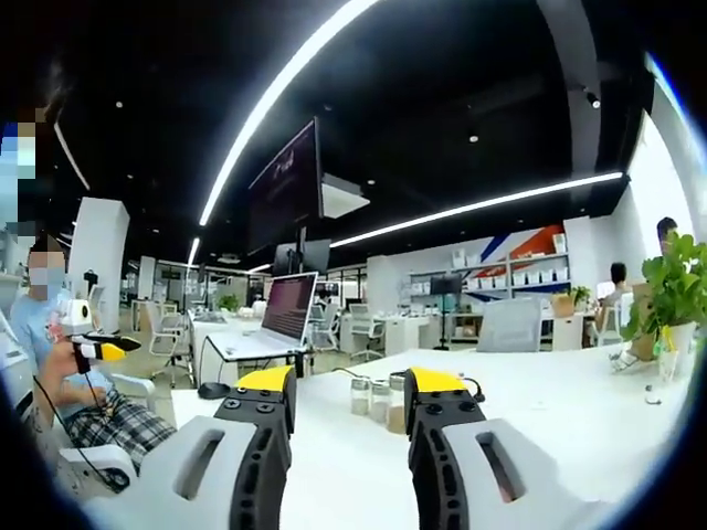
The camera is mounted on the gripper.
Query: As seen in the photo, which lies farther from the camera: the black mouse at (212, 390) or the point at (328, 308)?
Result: The point at (328, 308).
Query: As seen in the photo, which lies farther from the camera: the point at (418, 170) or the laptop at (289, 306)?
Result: The point at (418, 170).
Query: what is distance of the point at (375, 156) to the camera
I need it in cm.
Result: 289.9 centimetres.
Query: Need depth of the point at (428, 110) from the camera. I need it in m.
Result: 2.031 metres.
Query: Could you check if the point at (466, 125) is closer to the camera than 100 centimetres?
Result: No.
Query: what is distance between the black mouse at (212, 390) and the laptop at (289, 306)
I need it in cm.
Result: 40.5 centimetres.
